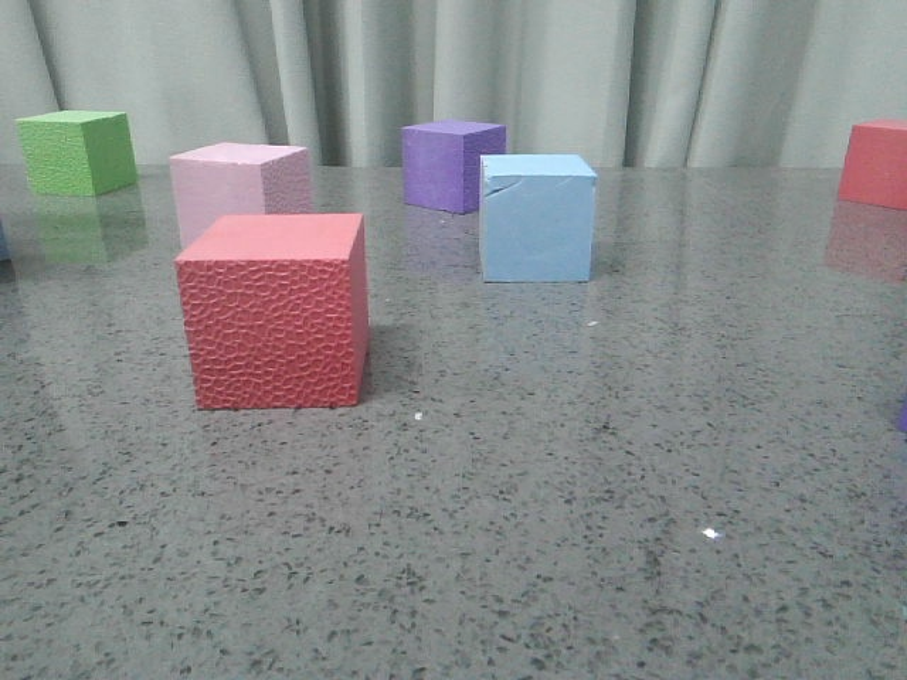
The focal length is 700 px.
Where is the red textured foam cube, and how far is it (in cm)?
(272, 306), 24.9 cm
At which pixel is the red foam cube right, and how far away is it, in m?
(866, 169), 0.549 m
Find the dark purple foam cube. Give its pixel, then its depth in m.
(440, 160), 0.523 m
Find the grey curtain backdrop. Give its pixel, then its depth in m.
(656, 84), 0.686 m
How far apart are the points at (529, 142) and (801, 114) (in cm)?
29.0
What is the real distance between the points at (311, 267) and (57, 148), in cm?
43.3
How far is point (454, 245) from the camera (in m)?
0.542
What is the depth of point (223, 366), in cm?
25.7
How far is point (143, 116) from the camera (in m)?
0.698
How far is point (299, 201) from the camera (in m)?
0.450
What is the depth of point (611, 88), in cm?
66.5
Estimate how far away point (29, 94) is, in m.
0.666
